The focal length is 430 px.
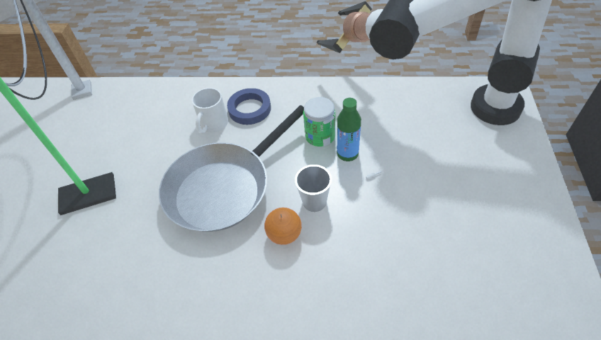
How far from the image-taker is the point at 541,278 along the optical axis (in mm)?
823

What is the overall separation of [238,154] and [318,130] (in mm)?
198

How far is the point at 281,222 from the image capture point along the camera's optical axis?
0.853 metres

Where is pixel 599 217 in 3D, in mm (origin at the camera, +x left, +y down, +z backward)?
(-1151, 184, -1662)

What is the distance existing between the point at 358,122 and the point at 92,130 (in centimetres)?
70.7

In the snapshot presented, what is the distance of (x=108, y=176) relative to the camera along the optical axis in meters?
1.021

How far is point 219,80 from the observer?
4.045ft

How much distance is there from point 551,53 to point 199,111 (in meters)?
2.028

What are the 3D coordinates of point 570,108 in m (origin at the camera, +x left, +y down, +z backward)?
(-1.264, -0.287, -2.016)

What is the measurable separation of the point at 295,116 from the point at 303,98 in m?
0.150

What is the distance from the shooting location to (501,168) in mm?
986

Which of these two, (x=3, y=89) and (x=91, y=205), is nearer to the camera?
(x=3, y=89)

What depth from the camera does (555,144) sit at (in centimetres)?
189.2

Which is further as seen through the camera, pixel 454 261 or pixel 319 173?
pixel 319 173

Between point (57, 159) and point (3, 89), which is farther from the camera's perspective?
point (57, 159)

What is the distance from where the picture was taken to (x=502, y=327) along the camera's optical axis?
30.42 inches

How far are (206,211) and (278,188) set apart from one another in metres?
0.168

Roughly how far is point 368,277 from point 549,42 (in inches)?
82.87

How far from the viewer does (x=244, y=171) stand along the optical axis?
3.345ft

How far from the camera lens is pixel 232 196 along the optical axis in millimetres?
978

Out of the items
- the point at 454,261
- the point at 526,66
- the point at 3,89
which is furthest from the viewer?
the point at 526,66

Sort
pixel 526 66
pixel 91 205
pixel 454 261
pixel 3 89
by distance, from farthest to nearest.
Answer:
pixel 91 205, pixel 526 66, pixel 454 261, pixel 3 89

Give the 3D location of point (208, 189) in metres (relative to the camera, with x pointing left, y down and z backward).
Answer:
(0.212, 0.045, -0.994)
